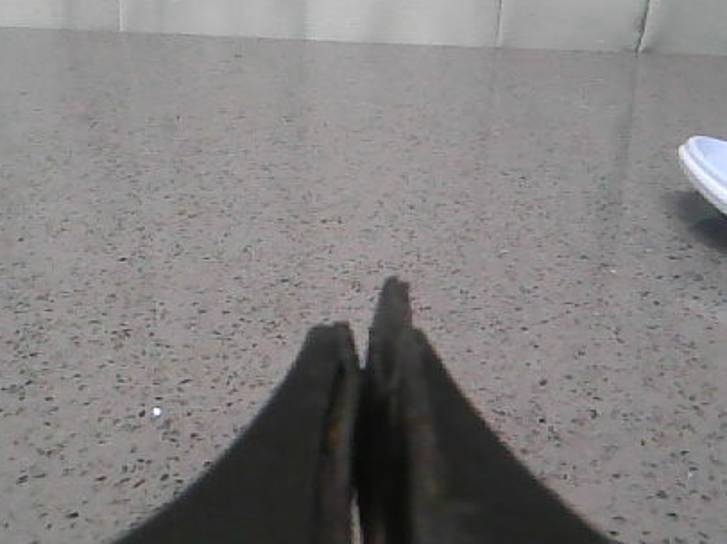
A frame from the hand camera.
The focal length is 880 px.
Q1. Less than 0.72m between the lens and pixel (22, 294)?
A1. yes

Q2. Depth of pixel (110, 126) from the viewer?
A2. 0.505m

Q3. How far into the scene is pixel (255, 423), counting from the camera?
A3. 0.093m

